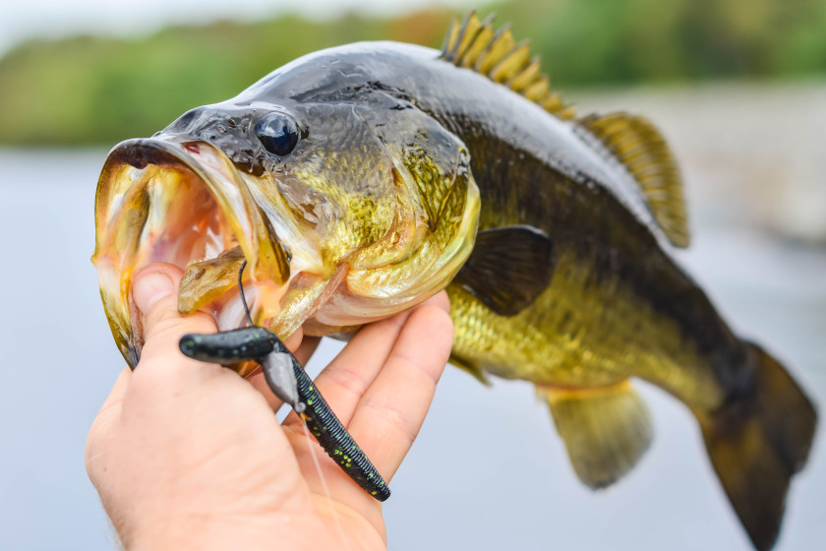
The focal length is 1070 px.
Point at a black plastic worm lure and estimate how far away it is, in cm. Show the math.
Position in the image: (289, 392)
Endpoints: (226, 331), (389, 490)
Size in pixels = sqrt((389 - 226)**2 + (490 - 331)**2) = 228 px
Actual size ~ 9.8 cm
Distance = focal length * actual size / size in pixels = 1070 * 9.8 / 228 = 46.0 cm
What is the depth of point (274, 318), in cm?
49.3
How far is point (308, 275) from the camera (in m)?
0.51
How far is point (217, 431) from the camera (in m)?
0.47
